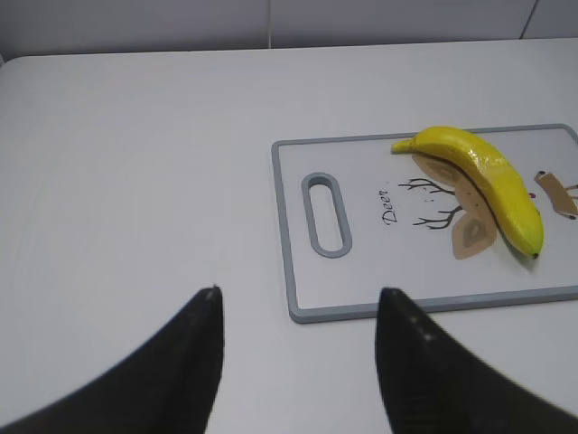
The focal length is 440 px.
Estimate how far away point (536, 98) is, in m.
0.58
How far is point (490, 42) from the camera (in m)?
0.68
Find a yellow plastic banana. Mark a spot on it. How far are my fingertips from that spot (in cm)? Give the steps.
Where the fingertips would meet: at (298, 323), depth: about 12.0 cm
Yellow plastic banana: at (498, 181), depth: about 43.6 cm
Forward = object depth - fingertip depth = 43.6 - 12.0 = 31.6 cm
Right of the fingertips: about 20.1 cm
Down from the fingertips: about -5.5 cm
Distance = sqrt(forward^2 + right^2 + down^2) = sqrt(31.6^2 + 20.1^2 + (-5.5)^2) = 37.9 cm
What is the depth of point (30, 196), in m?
0.47
